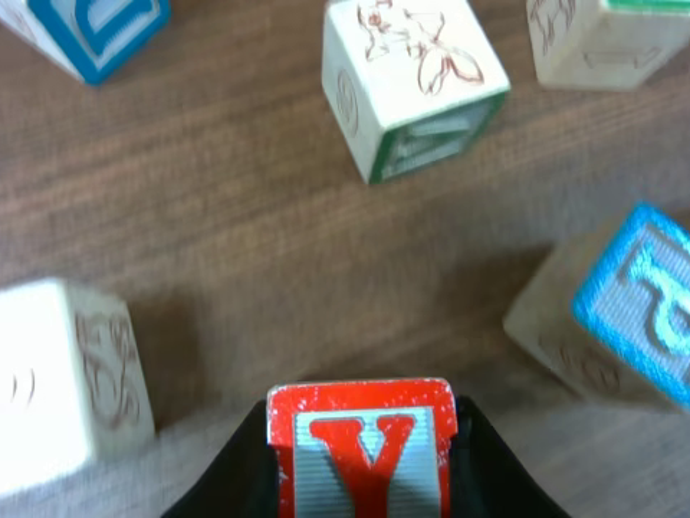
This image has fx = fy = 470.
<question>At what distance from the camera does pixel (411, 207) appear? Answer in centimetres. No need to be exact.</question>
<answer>12 cm.</answer>
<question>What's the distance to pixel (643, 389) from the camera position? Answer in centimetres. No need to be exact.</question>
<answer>9 cm.</answer>
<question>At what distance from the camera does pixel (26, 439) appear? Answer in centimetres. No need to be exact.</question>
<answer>8 cm.</answer>
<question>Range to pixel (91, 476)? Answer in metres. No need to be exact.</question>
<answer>0.10 m.</answer>
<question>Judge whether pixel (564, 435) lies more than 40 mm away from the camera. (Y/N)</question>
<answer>Y.</answer>
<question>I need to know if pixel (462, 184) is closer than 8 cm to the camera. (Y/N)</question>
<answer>N.</answer>
